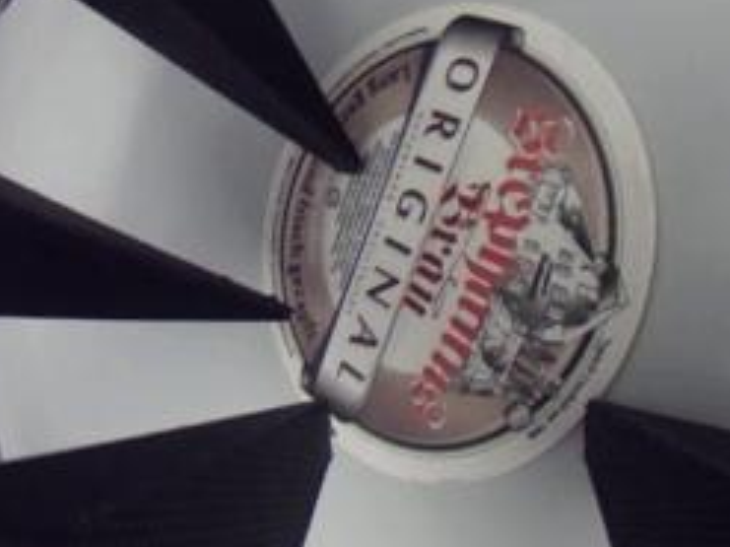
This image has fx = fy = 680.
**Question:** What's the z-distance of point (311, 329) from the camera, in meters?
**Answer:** 0.153

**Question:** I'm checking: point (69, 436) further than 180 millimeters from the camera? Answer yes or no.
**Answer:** Yes

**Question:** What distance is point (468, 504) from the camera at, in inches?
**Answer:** 5.1

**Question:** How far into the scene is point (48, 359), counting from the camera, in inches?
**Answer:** 11.1

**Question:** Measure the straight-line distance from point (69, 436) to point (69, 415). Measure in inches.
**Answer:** 0.4

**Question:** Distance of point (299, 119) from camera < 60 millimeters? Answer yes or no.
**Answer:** No

